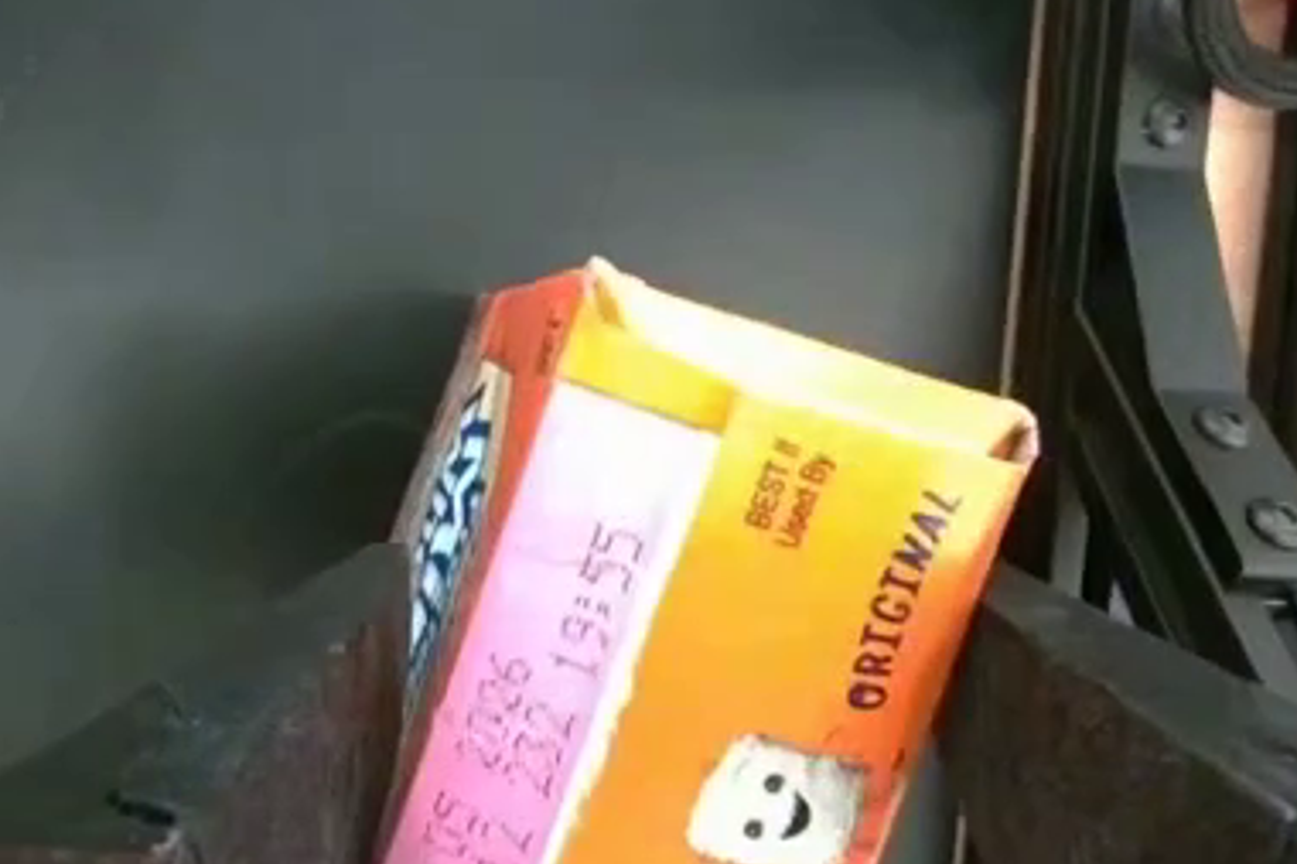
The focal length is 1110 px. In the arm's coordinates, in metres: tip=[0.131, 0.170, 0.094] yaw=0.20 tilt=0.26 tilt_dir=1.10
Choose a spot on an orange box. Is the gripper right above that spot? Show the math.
Orange box: pixel (674, 712)
Where the gripper would land: (688, 600)
Gap right in the picture: about -0.006 m
Gap up in the picture: about -0.002 m
Picture right, in the arm's axes = (cos(yaw), sin(yaw)) = (cos(0.20), sin(0.20)) = (0.980, 0.199)
Picture up, in the arm's axes = (-sin(yaw), cos(yaw)) = (-0.199, 0.980)
Move = gap right * picture right + gap up * picture up = -0.006 * (0.980, 0.199) + (-0.002) * (-0.199, 0.980) = (-0.005, -0.003) m
Goal = tip + move = (0.131, 0.170) + (-0.005, -0.003) = (0.126, 0.167) m
Length of the move = sqrt((-0.005)^2 + (-0.003)^2) = 0.006 m
Lined up (within 0.02 m)? 0.006 < 0.02, so yes
